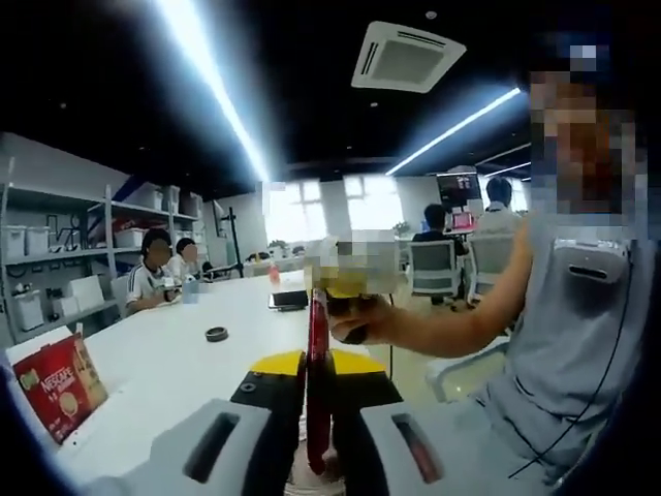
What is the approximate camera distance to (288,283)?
4.789 feet

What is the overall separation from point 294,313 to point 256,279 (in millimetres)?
1056

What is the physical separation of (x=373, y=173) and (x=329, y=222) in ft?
5.685

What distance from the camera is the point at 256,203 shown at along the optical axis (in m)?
5.202

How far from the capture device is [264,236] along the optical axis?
203.70 inches

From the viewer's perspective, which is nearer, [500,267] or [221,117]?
[500,267]

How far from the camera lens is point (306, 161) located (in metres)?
4.499

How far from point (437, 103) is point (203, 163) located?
4114 millimetres

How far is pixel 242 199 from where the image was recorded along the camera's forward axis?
518.7cm

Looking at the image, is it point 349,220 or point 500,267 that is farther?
point 349,220

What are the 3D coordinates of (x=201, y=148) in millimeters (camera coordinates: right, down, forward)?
(-1995, -1677, 2873)

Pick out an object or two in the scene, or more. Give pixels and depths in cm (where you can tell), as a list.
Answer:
- phone [288, 300]: 89.6 cm
- small dark ring [216, 334]
- red coffee pouch [318, 362]: 10.4 cm
- big white table [186, 351]: 52.3 cm
- grey shirt [578, 341]
- red coffee box [57, 384]

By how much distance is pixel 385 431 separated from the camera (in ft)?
0.146

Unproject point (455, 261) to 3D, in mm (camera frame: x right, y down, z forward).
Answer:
(1255, 106, 1793)

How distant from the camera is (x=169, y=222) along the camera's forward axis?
3.000 m

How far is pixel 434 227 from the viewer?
190.9 centimetres

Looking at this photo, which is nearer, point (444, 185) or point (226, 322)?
point (226, 322)

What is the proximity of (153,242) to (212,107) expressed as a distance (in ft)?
6.204
